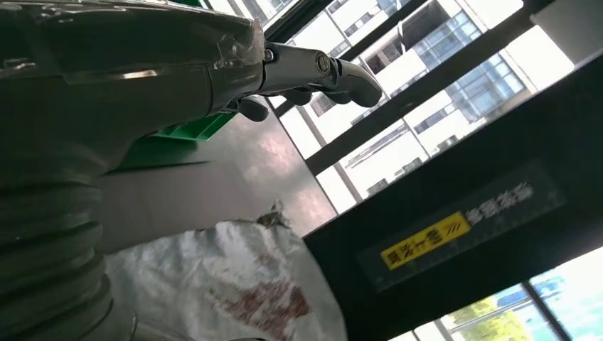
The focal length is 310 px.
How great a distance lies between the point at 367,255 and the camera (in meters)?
0.32

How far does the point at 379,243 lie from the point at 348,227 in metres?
0.04

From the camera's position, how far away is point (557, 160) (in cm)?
25.6

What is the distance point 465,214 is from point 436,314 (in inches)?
3.96

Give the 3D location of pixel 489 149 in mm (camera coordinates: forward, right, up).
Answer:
(275, 169, 17)

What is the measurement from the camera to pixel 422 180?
296 millimetres

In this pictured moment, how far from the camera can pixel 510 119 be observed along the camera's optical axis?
269 mm

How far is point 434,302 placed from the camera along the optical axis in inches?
11.53

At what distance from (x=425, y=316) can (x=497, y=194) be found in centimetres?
13.5

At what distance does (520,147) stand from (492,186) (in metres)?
0.04

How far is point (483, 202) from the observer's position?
0.908 feet

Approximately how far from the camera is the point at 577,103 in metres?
0.25

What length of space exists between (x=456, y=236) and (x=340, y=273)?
0.399 ft

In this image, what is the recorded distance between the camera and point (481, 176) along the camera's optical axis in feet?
0.91

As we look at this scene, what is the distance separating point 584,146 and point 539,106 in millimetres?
46

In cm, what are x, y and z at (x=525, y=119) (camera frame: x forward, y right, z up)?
(26.4, 19.5, 4.2)

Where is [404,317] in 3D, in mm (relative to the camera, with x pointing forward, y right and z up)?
(304, 102, -149)

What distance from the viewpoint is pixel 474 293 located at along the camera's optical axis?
0.28 meters
